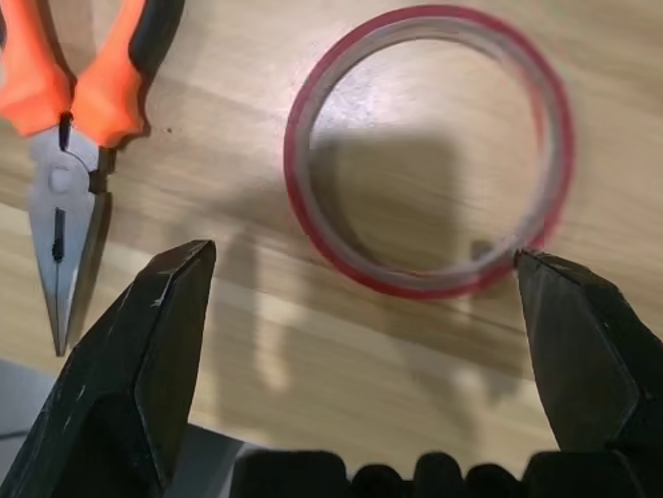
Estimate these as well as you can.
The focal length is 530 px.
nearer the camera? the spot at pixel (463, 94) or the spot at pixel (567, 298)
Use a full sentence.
Weighing the spot at pixel (463, 94) against the spot at pixel (567, 298) for camera distance, the nearer is the spot at pixel (567, 298).
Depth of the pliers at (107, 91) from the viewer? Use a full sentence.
Seen from the camera, the pliers at (107, 91) lie at a depth of 0.163 m.
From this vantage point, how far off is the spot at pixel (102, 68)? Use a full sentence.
From where the picture was taken, the spot at pixel (102, 68) is about 0.162 m away.
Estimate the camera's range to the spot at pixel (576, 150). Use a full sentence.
The distance between the camera and the spot at pixel (576, 150) comes out to 0.180 m.
